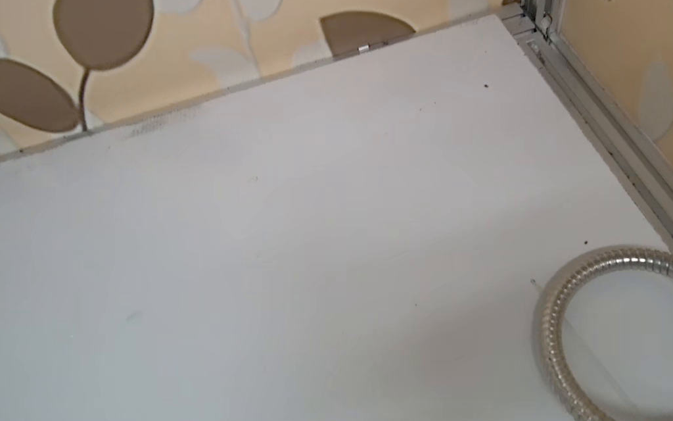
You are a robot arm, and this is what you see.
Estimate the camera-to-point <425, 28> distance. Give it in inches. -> 20.8
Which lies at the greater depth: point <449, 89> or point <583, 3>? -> point <449, 89>
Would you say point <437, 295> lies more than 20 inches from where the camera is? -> No.
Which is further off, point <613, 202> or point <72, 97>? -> point <72, 97>
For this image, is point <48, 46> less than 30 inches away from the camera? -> Yes.
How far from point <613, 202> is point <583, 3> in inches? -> 6.6
